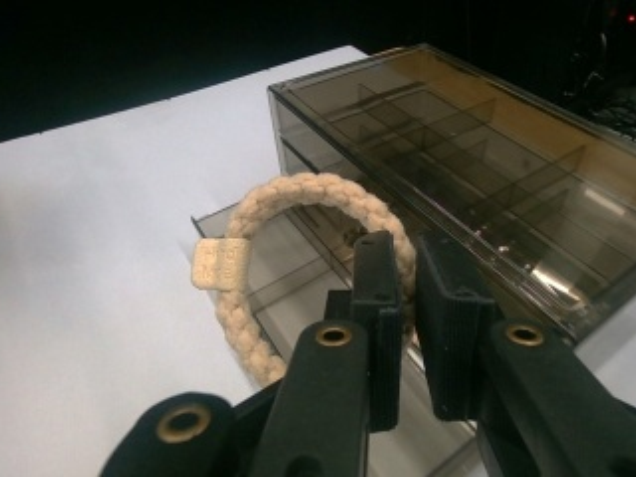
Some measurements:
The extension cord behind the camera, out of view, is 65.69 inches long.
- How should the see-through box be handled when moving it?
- Close its drawer first and support it from underneath, so nothing slides out or gets scratched.
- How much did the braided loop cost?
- I can't tell its price from the photo.
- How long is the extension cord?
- The extension cord is 65.69 inches long.
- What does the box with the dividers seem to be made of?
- It seems to be made of clear, smoky-tinted plastic.
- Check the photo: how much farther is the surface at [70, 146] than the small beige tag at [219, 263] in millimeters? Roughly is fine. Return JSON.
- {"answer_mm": 352}
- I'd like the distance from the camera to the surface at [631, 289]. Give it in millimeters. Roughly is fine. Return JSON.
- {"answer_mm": 152}
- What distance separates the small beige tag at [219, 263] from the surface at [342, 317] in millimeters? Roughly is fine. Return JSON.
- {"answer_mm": 30}
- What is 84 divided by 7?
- It's 12.
